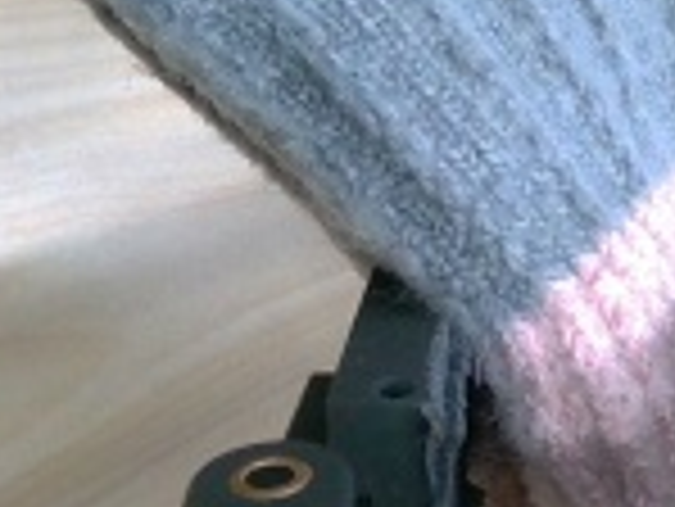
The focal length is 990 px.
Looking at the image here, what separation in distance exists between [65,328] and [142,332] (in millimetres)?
16

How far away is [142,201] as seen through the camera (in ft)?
0.786

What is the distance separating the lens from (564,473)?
8.2cm

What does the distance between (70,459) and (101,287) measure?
1.51 inches

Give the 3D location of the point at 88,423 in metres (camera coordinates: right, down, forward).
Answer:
(-0.049, 0.035, 0.213)

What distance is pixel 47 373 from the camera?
0.699 feet

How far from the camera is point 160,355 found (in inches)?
8.89

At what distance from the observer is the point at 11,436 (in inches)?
8.07

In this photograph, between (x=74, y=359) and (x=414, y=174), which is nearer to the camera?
(x=414, y=174)

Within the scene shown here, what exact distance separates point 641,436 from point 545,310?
0.050ft

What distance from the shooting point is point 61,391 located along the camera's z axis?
0.213 meters

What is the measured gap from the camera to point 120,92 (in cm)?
25.0

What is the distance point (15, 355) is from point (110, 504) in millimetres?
36

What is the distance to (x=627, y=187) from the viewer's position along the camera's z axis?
91mm

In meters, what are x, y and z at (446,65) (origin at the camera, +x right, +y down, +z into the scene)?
(0.009, -0.016, 0.084)

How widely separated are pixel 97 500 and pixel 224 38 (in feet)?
0.486

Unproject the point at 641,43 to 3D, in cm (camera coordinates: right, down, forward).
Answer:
(3.5, -2.4, 10.8)

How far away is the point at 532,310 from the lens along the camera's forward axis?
8.1 centimetres
